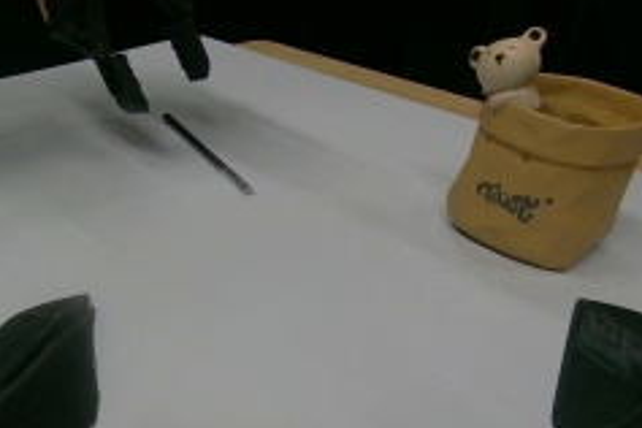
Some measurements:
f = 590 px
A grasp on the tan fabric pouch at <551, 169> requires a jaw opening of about 2.9 inches.
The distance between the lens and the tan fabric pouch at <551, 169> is 10.7 inches.
